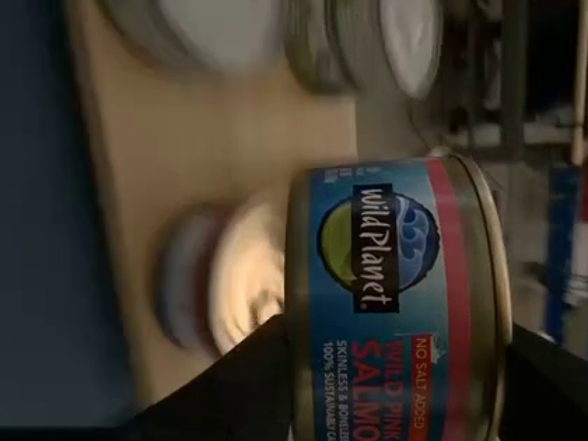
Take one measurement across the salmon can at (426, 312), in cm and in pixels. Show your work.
Real span ≈ 4.4 cm
Endpoints: (286, 312), (510, 312)
Apparent span = 510 - 286 = 224 px
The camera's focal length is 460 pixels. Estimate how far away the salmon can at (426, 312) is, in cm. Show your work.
Distance = focal length * real span / apparent span = 460 * 4.4 / 224 = 9.0 cm
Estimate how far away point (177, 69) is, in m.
0.194
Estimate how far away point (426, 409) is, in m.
0.091
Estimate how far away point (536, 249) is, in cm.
451.9
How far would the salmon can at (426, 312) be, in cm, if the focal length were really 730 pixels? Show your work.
Distance = focal length * real span / apparent span = 730 * 4.4 / 224 = 14.3 cm
